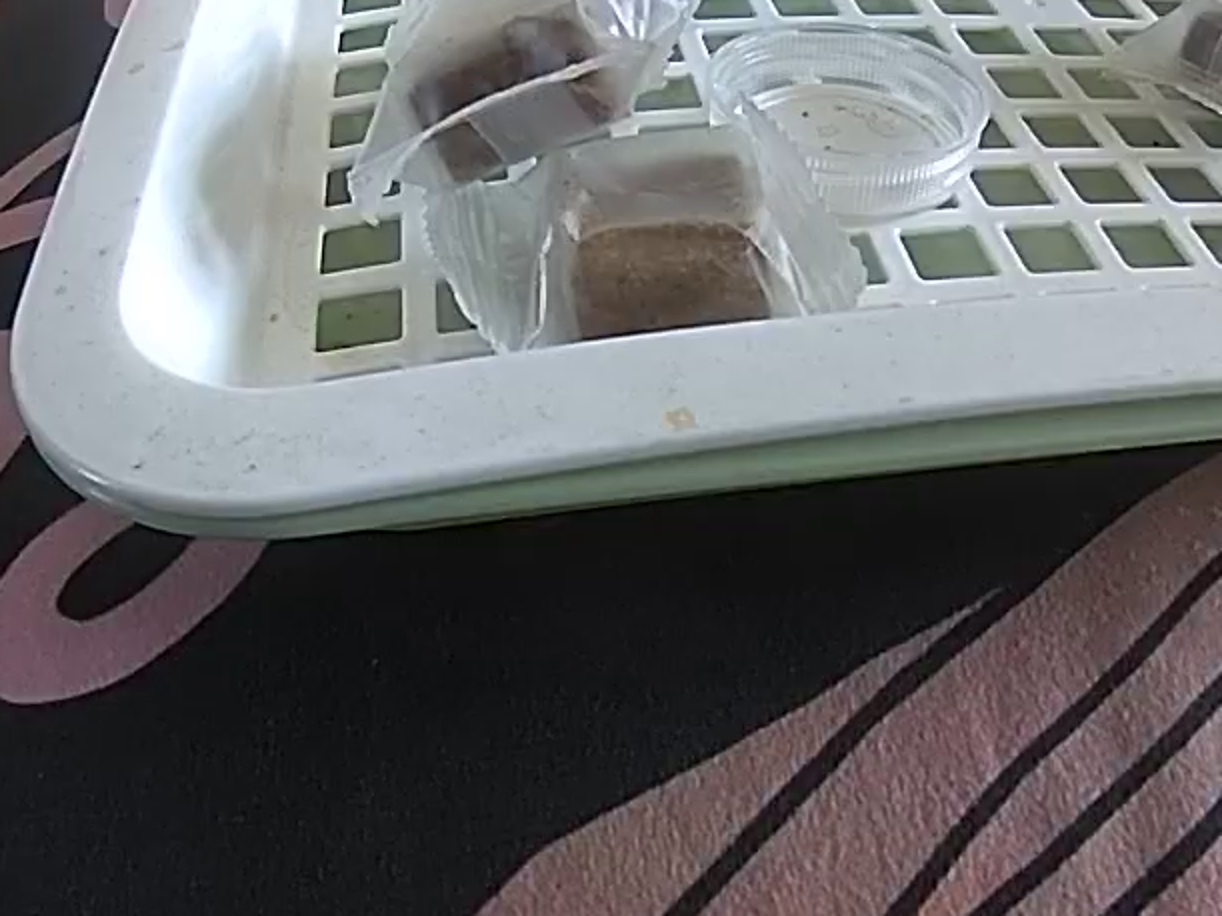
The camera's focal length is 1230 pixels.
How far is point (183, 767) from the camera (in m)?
0.128
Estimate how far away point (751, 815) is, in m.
0.126
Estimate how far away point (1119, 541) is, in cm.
14.6
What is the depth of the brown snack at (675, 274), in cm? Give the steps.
Physical size ~ 2.2 cm
Opposite edges: (569, 287), (764, 264)
Size in the image = sqrt((764 - 569)**2 + (287 - 264)**2) = 196 px
Depth = focal length * physical size / size in the image = 1230 * 2.2 / 196 = 13.8 cm
